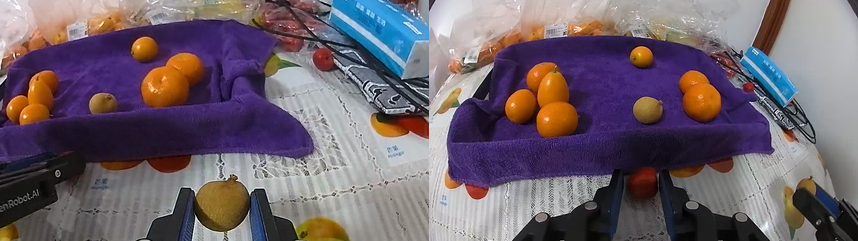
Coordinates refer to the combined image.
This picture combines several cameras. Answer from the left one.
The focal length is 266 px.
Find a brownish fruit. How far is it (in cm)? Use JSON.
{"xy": [221, 208], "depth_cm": 10.8}
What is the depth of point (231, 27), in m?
0.32
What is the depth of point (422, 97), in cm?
21.6
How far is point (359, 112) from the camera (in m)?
0.23
